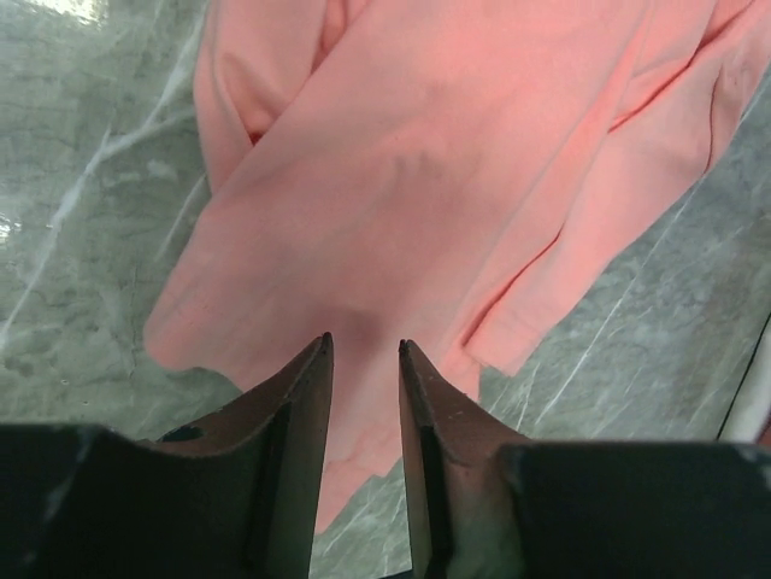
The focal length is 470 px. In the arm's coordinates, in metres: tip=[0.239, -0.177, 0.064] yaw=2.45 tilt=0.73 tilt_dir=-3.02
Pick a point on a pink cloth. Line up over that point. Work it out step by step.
Pink cloth: pixel (431, 168)
Going straight down, the gripper lands at: (318, 308)
Offset right in the picture ≈ 0.041 m
Offset up in the picture ≈ 0.051 m
Picture right, in the arm's axes = (cos(yaw), sin(yaw)) = (cos(2.45), sin(2.45)) = (-0.770, 0.638)
Picture up, in the arm's axes = (-sin(yaw), cos(yaw)) = (-0.638, -0.770)
Move = offset right * picture right + offset up * picture up = 0.041 * (-0.770, 0.638) + 0.051 * (-0.638, -0.770) = (-0.064, -0.013) m
Target = tip + move = (0.239, -0.177) + (-0.064, -0.013) = (0.175, -0.190) m
Distance to move = sqrt((-0.064)^2 + (-0.013)^2) = 0.065 m
Lined up before the move (within 0.02 m)? 0.065 >= 0.02, so no
